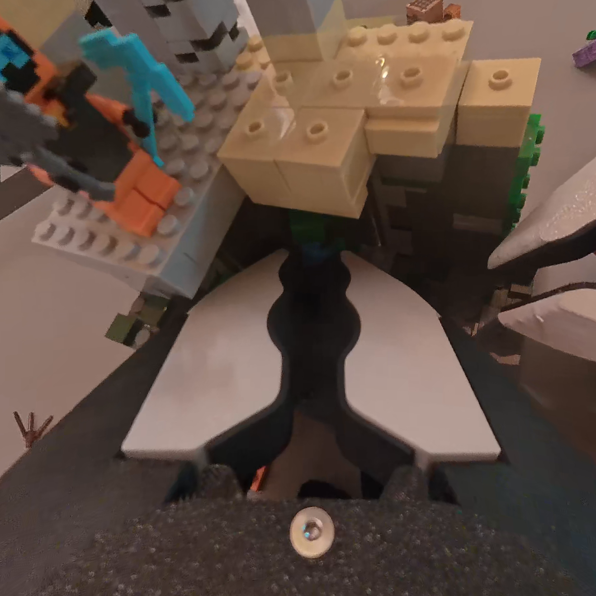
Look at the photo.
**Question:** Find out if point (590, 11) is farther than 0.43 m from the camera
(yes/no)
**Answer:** No.

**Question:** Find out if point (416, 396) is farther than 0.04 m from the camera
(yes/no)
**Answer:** Yes.

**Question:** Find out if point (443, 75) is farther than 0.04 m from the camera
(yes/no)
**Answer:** Yes.

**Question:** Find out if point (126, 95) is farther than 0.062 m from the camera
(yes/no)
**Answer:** Yes.

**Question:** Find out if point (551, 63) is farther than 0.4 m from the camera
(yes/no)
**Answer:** No.

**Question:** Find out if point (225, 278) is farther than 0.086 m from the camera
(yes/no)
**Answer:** Yes.

